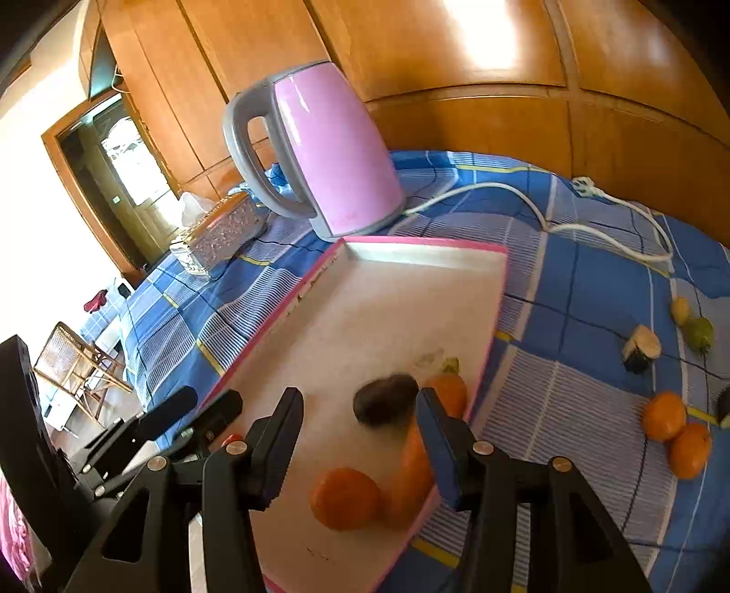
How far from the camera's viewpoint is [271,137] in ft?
0.89

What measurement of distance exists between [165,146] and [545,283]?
4.648 ft

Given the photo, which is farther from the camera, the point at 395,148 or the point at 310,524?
the point at 395,148

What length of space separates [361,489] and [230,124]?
0.34 meters

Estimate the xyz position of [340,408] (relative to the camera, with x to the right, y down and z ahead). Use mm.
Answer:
(-14, 66, 198)

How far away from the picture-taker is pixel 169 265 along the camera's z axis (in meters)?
0.67

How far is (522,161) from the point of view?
0.32m

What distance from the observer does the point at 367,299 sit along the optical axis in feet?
0.88

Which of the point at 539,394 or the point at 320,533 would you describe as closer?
the point at 320,533

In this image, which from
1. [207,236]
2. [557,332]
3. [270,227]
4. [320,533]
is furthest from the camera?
[270,227]

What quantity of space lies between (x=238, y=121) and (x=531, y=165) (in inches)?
15.57

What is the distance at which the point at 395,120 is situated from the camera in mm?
401

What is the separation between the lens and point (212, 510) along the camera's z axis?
0.05 meters

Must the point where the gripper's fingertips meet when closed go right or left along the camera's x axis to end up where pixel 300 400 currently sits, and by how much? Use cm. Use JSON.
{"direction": "left", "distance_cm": 2.5}

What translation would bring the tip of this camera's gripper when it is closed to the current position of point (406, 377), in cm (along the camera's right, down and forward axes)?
(3.0, 0.3, 5.0)

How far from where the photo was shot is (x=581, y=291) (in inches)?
7.59

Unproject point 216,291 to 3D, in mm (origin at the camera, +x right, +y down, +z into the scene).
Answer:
(-227, -42, 404)

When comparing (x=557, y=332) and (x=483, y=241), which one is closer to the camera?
(x=557, y=332)

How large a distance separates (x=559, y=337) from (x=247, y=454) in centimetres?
21.8

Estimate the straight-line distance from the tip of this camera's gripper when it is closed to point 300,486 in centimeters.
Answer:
9.3

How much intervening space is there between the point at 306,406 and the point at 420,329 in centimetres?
10.9

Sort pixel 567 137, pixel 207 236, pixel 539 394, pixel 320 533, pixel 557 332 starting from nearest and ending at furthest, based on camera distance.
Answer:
pixel 320 533, pixel 539 394, pixel 557 332, pixel 567 137, pixel 207 236

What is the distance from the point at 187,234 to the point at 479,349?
18.98 inches

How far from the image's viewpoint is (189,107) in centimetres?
60.1

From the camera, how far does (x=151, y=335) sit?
39.0 cm

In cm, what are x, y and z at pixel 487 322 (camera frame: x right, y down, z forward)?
(10.0, 0.4, 20.3)

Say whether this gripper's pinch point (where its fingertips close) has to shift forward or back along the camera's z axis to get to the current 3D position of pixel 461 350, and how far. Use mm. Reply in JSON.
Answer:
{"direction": "forward", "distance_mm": 68}
